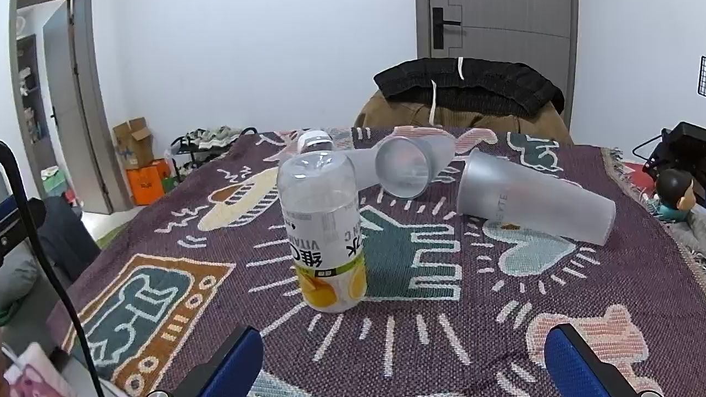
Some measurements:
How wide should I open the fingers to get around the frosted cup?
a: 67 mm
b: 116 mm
a: 67 mm

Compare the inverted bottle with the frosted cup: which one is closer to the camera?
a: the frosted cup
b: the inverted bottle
b: the inverted bottle

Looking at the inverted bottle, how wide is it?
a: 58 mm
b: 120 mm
a: 58 mm

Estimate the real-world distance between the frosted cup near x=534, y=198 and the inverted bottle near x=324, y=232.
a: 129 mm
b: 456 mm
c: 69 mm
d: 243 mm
d: 243 mm

